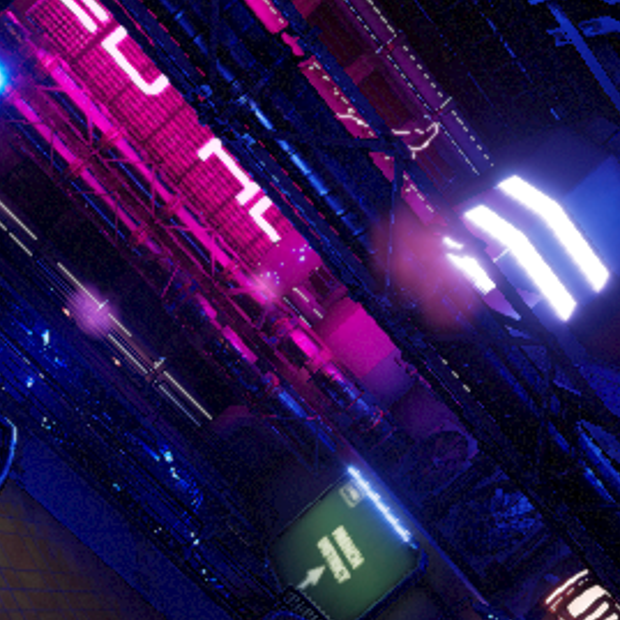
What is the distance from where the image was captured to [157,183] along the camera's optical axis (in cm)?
4000

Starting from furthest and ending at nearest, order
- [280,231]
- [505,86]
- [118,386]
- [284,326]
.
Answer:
[505,86]
[280,231]
[284,326]
[118,386]

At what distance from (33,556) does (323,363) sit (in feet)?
78.5

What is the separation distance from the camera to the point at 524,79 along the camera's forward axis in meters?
54.9

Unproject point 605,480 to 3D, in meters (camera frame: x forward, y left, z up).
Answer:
(17.71, -6.33, -3.75)

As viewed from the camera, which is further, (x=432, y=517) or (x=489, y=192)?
(x=489, y=192)

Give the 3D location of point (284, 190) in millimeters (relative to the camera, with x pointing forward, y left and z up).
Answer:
(13213, 534, 2154)

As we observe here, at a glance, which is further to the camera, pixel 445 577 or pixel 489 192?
pixel 489 192

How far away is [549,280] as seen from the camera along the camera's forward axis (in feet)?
148

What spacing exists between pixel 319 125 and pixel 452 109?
112 ft

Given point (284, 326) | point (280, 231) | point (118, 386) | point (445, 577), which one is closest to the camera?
point (445, 577)

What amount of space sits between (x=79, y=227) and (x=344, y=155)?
103 ft

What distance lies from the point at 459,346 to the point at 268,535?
23.6m

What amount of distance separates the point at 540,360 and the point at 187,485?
19759 mm

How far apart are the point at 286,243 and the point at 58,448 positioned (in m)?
26.2

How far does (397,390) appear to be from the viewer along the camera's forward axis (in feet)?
142

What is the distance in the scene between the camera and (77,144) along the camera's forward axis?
134 ft

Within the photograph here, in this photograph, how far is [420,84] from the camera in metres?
45.3

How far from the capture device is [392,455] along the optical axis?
38691 mm

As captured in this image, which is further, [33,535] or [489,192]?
[489,192]

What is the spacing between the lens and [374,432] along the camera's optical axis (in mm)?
37388

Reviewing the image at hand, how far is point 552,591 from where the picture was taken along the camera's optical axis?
21.4 metres

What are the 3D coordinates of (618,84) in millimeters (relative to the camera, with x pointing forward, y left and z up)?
(8097, -3057, 2317)
